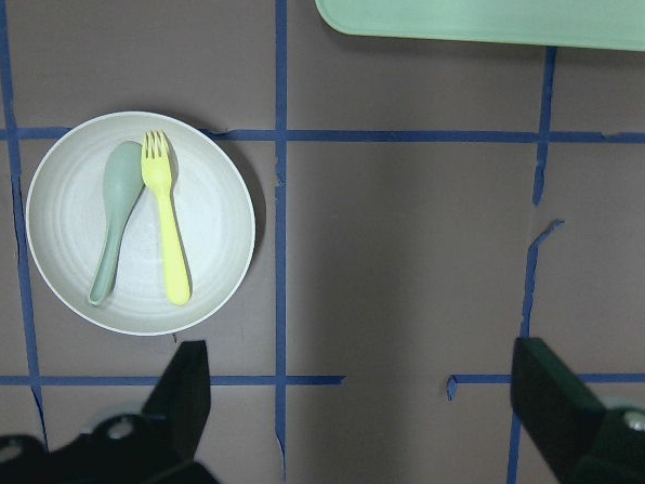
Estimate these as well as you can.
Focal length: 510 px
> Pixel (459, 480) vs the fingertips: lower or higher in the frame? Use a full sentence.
In the frame, pixel (459, 480) appears lower than the fingertips.
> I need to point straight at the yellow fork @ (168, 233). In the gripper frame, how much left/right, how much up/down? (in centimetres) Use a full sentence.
The gripper should go 15.8 centimetres to the left and 2.6 centimetres down.
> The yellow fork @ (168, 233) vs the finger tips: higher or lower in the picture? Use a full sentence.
The yellow fork @ (168, 233) is higher in the picture.
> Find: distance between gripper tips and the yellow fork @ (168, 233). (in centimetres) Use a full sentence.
Distance from the claw tips to the yellow fork @ (168, 233) is estimated at 33.6 centimetres.
